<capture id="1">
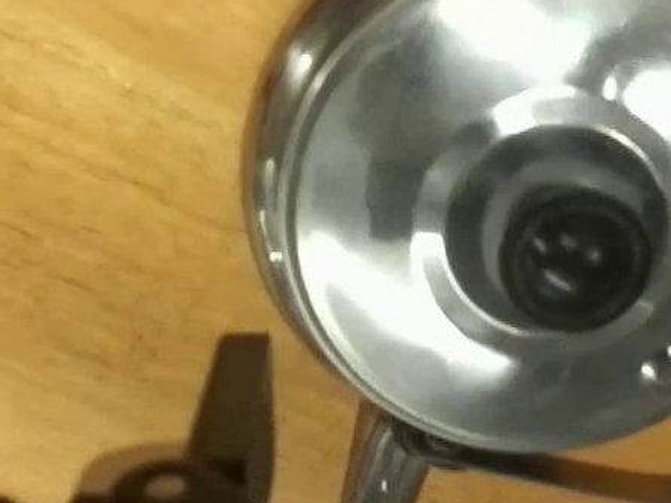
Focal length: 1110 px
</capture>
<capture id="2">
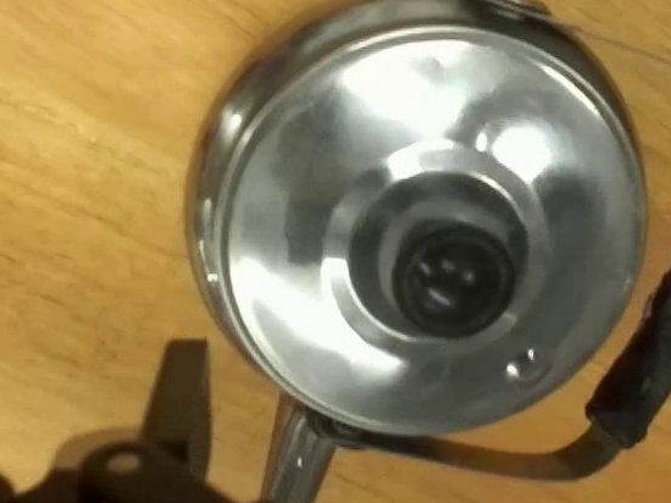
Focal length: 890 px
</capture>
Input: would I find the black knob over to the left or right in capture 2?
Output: Right
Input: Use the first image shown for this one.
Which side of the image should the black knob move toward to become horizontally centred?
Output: Left
